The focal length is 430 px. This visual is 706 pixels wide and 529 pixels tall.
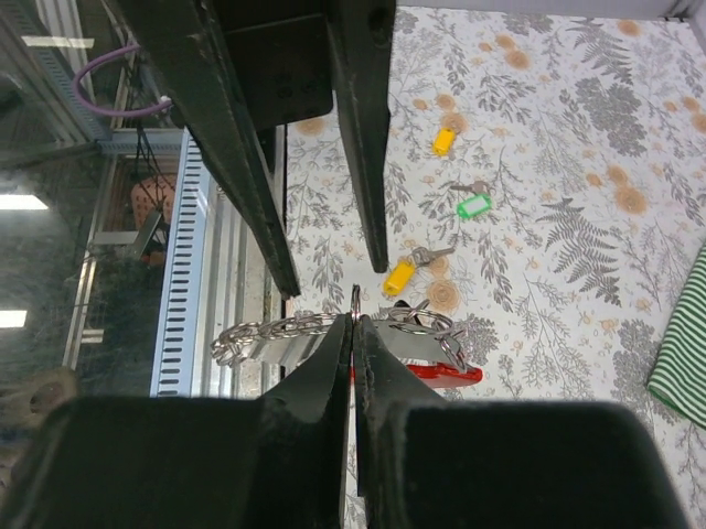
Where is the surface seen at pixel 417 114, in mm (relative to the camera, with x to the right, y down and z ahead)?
(86, -222, 614)

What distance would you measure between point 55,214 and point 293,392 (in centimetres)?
54.4

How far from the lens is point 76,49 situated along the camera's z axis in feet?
2.182

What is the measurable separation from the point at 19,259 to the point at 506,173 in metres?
0.601

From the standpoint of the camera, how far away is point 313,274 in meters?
0.502

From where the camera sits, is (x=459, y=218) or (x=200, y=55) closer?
(x=200, y=55)

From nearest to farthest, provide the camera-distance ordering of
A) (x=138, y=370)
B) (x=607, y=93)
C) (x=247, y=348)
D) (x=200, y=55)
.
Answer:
(x=200, y=55), (x=247, y=348), (x=138, y=370), (x=607, y=93)

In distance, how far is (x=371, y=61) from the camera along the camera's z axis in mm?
130

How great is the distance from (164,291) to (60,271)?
0.387ft

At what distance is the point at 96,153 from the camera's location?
0.536 meters

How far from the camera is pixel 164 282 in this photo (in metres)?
0.480

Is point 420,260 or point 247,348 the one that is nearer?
point 247,348

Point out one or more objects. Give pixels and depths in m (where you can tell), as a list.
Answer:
- yellow key (399, 277): 0.503 m
- keyring (425, 325)
- green key (474, 205): 0.559 m

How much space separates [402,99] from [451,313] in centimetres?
32.3

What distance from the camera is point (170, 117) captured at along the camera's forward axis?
0.569m

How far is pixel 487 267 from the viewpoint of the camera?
0.528 m

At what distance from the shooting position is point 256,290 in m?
0.488

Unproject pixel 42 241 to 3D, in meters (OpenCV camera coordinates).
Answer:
(-0.356, -0.031, 0.483)
